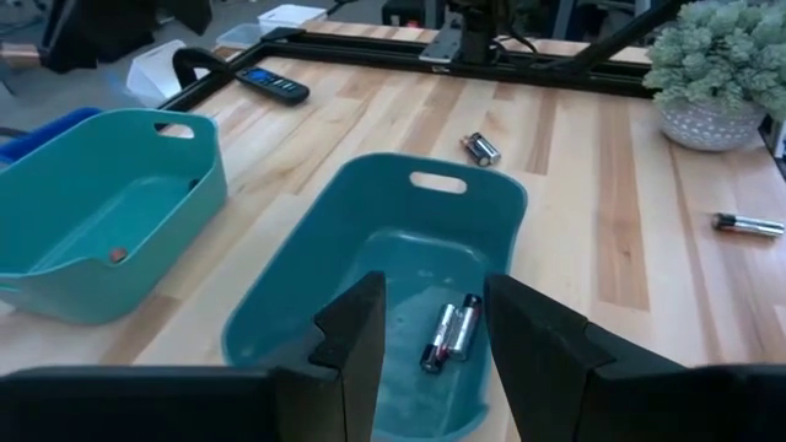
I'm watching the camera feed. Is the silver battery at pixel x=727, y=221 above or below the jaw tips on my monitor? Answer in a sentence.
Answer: The silver battery at pixel x=727, y=221 appears above the jaw tips in the frame.
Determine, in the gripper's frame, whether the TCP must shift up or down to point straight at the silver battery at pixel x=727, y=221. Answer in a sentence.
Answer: For pointing at the silver battery at pixel x=727, y=221, the required vertical shift in gripper coordinates is down.
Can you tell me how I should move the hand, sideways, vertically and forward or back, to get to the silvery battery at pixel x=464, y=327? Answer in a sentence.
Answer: The move is 38 mm to the right, 110 mm down and 146 mm forward.
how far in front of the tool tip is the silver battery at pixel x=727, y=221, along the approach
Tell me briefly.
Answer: About 239 mm, forward only.
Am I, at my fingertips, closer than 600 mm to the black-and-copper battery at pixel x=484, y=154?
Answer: yes
